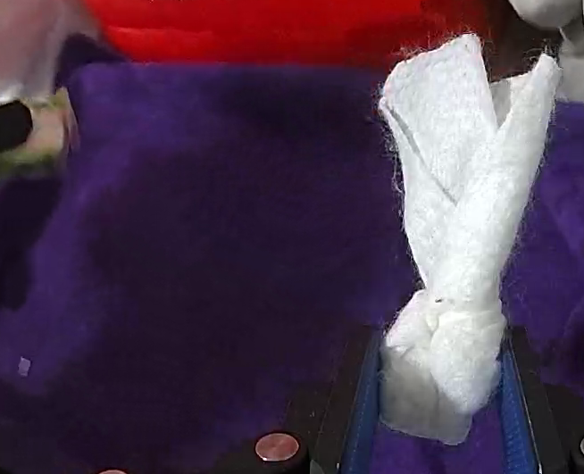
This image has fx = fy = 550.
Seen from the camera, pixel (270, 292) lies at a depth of 0.23 metres.
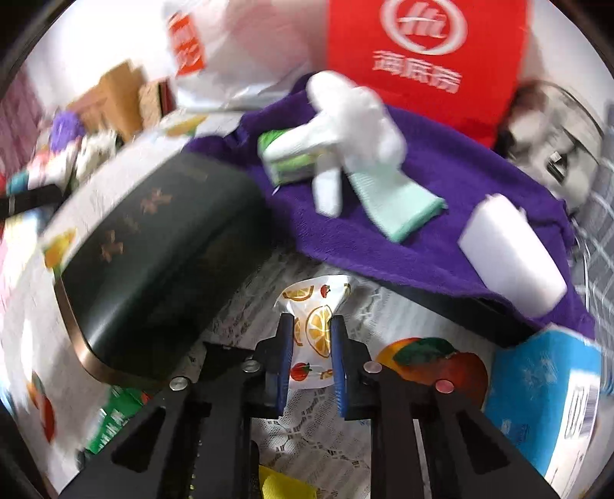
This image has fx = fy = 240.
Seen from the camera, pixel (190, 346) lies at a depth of 0.12 metres.
